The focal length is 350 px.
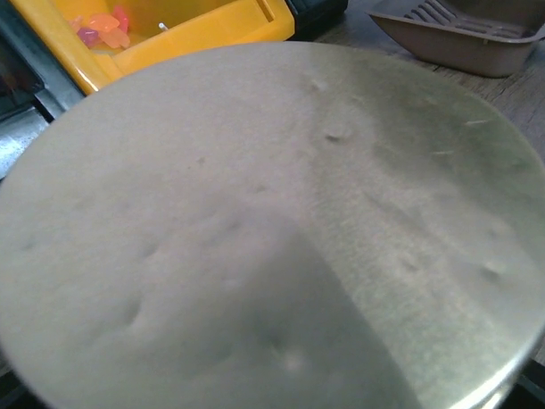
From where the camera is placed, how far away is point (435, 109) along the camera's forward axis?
58 millimetres

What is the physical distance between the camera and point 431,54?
211mm

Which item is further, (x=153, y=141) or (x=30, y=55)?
(x=30, y=55)

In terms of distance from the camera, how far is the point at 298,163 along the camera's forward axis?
0.05m

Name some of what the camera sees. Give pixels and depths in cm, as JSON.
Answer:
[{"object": "round disc", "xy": [270, 233], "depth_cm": 4.3}]

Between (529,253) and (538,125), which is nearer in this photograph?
(529,253)

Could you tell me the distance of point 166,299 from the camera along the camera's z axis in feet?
0.12

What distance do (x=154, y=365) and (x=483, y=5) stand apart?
12.16 inches

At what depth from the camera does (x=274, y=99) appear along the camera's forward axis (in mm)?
63

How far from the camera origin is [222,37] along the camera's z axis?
166mm

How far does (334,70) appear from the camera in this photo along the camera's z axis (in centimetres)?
6.8

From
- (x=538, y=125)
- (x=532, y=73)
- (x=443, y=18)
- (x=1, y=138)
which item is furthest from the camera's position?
(x=443, y=18)

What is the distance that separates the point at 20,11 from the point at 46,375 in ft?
0.43

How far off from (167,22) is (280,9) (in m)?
0.10

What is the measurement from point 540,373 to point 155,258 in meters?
0.07

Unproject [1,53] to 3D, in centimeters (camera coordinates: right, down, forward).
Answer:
(-9.5, -5.3, 12.2)

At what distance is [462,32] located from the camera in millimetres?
191

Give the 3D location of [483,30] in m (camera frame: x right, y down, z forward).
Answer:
(0.146, -0.121, 0.241)
